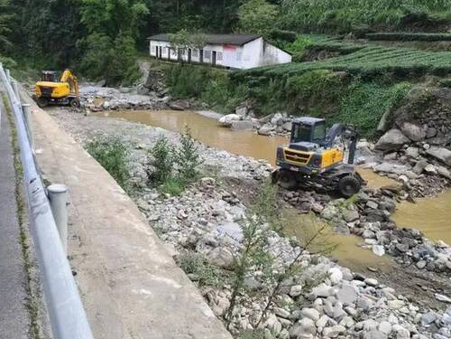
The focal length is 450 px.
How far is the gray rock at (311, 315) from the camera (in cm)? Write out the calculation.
Edges: (301, 310), (320, 317)
Actual size ≈ 27.0 cm
Apparent size = √((320 − 301)² + (317 − 310)²) = 20 px
Distance from the camera = focal length × actual size ÷ apparent size = 450 × 27.0 ÷ 20 = 607.5 cm
